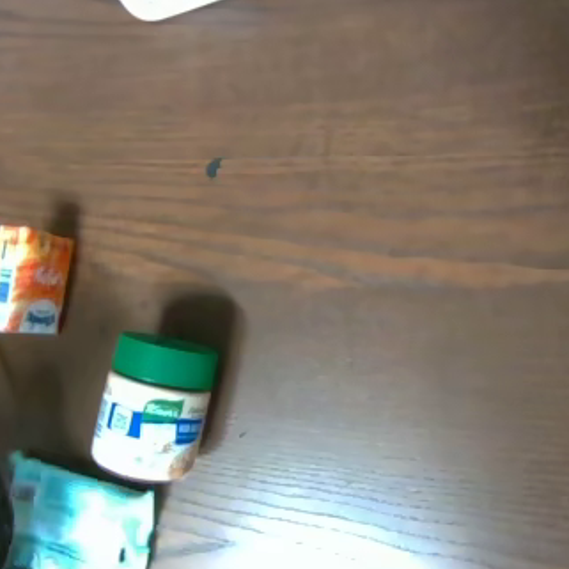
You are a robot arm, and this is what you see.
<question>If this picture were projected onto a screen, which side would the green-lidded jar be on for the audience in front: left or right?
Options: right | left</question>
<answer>left</answer>
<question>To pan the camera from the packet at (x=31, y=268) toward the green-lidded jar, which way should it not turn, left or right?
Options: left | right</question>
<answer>left</answer>
